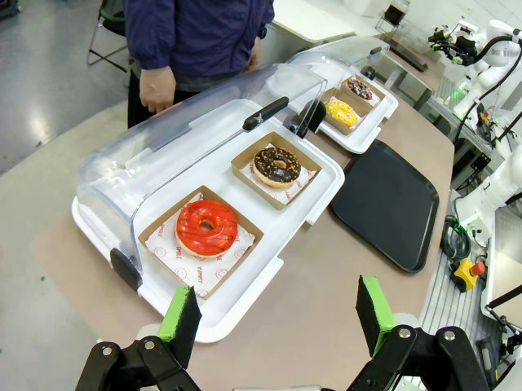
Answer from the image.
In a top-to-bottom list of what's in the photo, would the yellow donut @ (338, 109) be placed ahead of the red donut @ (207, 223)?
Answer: Yes.
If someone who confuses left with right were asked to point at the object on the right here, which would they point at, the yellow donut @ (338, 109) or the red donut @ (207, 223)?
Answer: The red donut.
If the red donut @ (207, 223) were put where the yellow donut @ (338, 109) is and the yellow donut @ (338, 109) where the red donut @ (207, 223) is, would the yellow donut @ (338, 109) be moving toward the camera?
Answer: Yes.
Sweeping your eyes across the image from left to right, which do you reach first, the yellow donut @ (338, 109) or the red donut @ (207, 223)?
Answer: The red donut.
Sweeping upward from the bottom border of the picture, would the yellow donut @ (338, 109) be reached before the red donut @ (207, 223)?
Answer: No.
